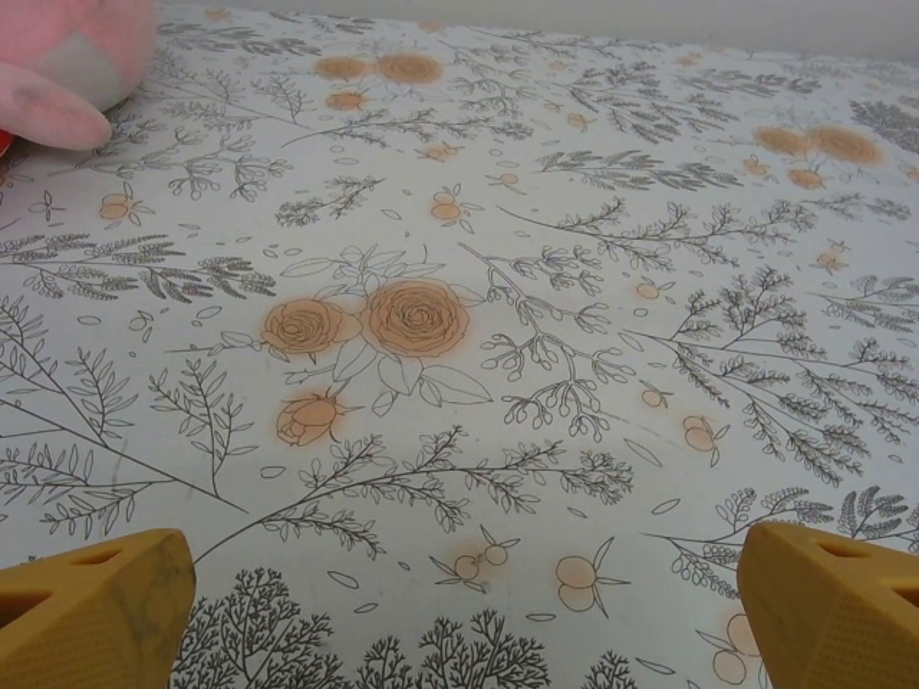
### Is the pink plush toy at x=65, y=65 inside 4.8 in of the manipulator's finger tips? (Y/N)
N

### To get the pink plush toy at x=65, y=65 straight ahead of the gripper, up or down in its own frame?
up

